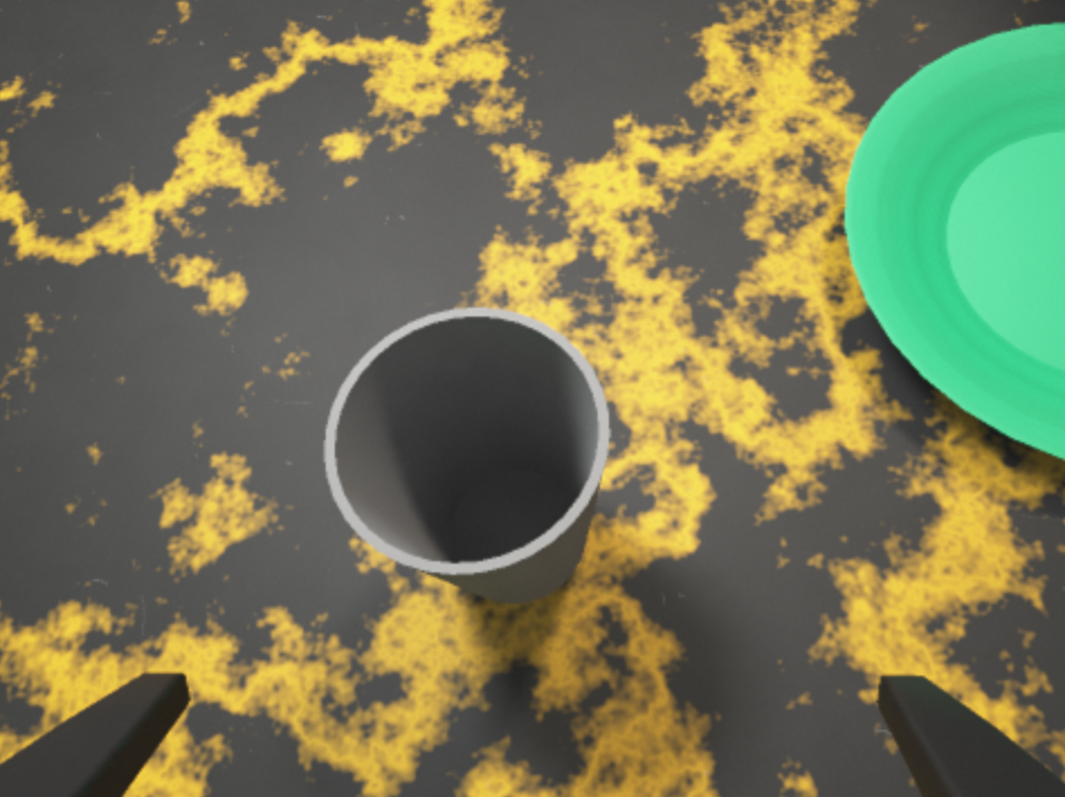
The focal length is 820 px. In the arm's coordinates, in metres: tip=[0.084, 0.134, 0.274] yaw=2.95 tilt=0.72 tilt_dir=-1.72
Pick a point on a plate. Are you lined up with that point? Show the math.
Plate: pixel (1063, 230)
Spot straight below the gripper: (594, 739)
Gap right in the image ≈ 0.204 m
Gap up in the image ≈ 0.210 m
Image right, in the arm's axes = (cos(yaw), sin(yaw)) = (cos(2.95), sin(2.95)) = (-0.982, 0.190)
Image up, in the arm's axes = (-sin(yaw), cos(yaw)) = (-0.190, -0.982)
Move = gap right × image right + gap up × image up = 0.204 × (-0.982, 0.190) + 0.210 × (-0.190, -0.982) = (-0.240, -0.167) m
Target = tip + move = (0.084, 0.134) + (-0.240, -0.167) = (-0.156, -0.033) m
Length of the move = √((-0.240)² + (-0.167)²) = 0.292 m
Lined up (within 0.02 m)? 0.292 ≥ 0.02, so no
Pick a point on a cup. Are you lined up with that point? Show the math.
Cup: pixel (472, 452)
Spot straight below the gripper: (594, 739)
Gap right in the image ≈ -0.045 m
Gap up in the image ≈ 0.103 m
Image right, in the arm's axes = (cos(yaw), sin(yaw)) = (cos(2.95), sin(2.95)) = (-0.982, 0.190)
Image up, in the arm's axes = (-sin(yaw), cos(yaw)) = (-0.190, -0.982)
Move = gap right × image right + gap up × image up = -0.045 × (-0.982, 0.190) + 0.103 × (-0.190, -0.982) = (0.025, -0.110) m
Target = tip + move = (0.084, 0.134) + (0.025, -0.110) = (0.109, 0.024) m
Length of the move = √(0.025² + (-0.110)²) = 0.113 m
Lined up (within 0.02 m)? 0.113 ≥ 0.02, so no
